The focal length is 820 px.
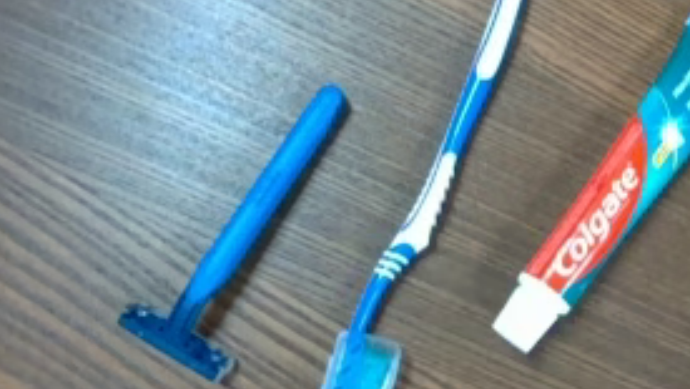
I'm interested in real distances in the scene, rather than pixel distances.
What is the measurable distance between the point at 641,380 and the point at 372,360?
0.324 ft

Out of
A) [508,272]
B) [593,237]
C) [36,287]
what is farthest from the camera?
[36,287]

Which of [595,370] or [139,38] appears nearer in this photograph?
[595,370]

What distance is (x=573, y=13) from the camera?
12.11 inches

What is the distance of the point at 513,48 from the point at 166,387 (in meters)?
0.179

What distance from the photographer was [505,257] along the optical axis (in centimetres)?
29.9

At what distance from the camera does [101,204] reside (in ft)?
1.048

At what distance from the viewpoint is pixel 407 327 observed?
0.300 metres

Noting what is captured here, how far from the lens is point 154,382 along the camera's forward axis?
309mm

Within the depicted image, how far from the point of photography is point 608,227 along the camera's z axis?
27.8cm

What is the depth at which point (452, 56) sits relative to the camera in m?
0.311

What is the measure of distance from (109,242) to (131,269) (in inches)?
0.52

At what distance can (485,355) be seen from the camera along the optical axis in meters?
0.295

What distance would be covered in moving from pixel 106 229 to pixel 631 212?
19.2 centimetres

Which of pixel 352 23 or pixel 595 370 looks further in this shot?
pixel 352 23

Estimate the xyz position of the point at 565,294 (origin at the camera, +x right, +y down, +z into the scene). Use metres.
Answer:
(0.077, 0.035, 0.276)

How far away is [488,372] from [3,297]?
178mm

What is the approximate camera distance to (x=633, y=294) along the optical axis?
0.291 metres

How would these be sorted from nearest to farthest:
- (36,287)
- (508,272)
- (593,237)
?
(593,237) < (508,272) < (36,287)

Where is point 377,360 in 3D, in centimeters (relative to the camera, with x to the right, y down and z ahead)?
(1.2, 5.8, 29.0)

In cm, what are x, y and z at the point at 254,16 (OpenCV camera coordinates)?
(-3.3, -6.8, 32.2)

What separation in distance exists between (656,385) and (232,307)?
0.520ft
